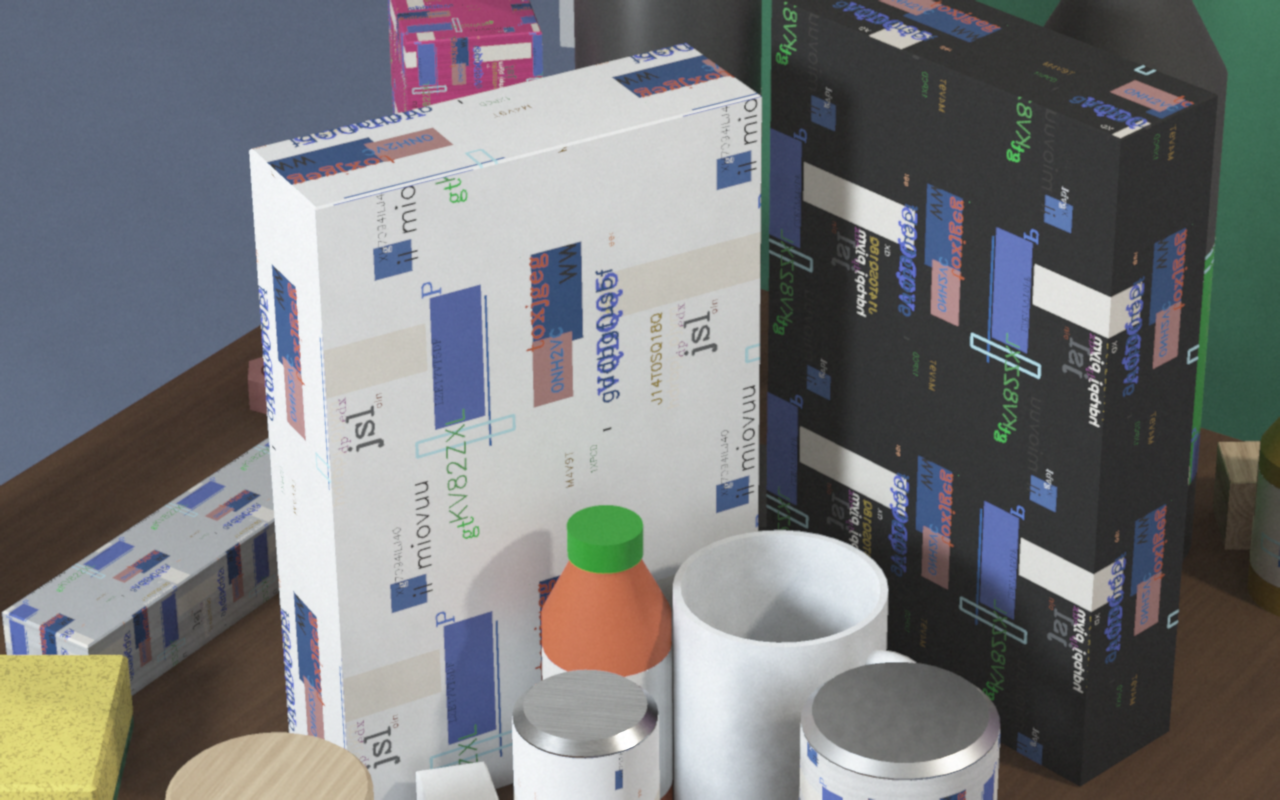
Depth check: which is nearer the camera, the mug @ (758,681) or pixel (1194,471)? Use a full sentence.
Looking at the mug @ (758,681) and pixel (1194,471), what sits nearer the lens is the mug @ (758,681).

In this picture, how far from the camera is pixel (618,299)? Use a full sentence.
The distance between the lens and pixel (618,299) is 1.43 m.

Estimate the distance from the camera to the box @ (992,348). Use a full sentence.
The picture puts the box @ (992,348) at a depth of 1.45 m.

How much distance separates the camera from pixel (738,414)? Use a full sentence.
In camera coordinates, pixel (738,414) has a depth of 1.49 m.

